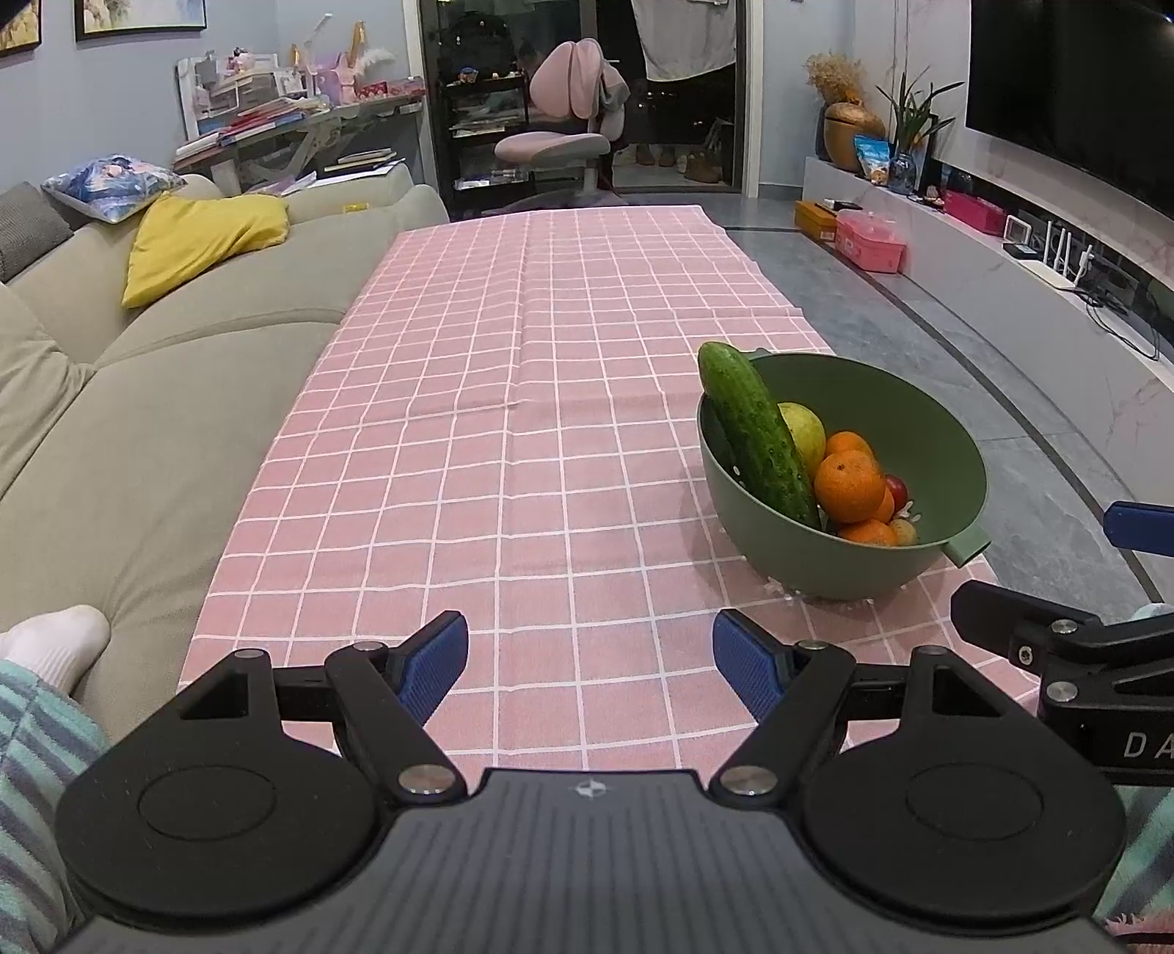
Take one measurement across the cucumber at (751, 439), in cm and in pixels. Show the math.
True size ≈ 3.7 cm
Endpoints: (731, 448), (786, 425)
Size in the image = √((786 - 731)² + (448 - 425)²) = 60 px
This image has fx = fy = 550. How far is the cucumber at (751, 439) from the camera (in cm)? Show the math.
Depth = focal length × true size / size in the image = 550 × 3.7 / 60 = 33.9 cm
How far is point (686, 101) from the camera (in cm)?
286.9
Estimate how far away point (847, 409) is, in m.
0.384
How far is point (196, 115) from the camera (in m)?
1.228
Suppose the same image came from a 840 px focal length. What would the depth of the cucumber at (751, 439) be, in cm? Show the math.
Depth = focal length × true size / size in the image = 840 × 3.7 / 60 = 51.8 cm
